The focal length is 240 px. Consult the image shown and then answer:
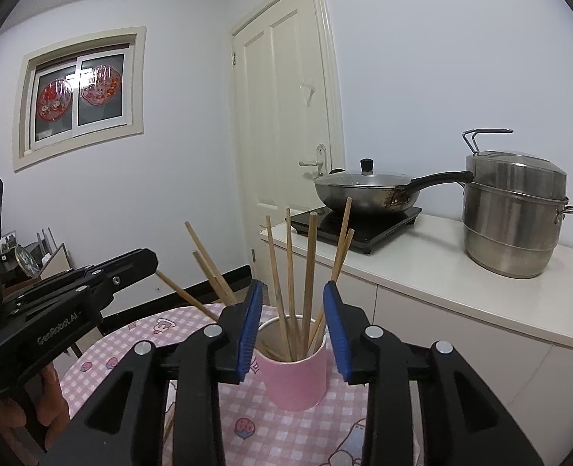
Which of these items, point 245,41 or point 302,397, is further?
point 245,41

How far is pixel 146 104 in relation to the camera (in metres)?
1.203

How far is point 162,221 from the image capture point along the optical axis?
1.465 m

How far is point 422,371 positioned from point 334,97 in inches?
41.69

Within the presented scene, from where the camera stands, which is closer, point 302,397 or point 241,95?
point 302,397

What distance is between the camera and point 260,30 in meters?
1.096

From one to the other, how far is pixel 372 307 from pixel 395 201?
0.253 meters

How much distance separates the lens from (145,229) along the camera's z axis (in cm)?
139.7

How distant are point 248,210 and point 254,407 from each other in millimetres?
1551

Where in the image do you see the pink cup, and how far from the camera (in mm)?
(294,373), 210 mm

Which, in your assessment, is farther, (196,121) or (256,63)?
(196,121)

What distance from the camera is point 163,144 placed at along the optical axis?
1351 millimetres

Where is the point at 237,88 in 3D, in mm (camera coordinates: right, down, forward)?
(-351, -1019, 1441)

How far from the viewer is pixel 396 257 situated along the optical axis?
18.70 inches

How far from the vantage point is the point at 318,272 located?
54.5cm

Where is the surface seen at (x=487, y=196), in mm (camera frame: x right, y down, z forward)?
(392, -69, 337)

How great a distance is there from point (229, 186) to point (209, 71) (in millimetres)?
904

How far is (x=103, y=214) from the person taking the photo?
119.5 cm
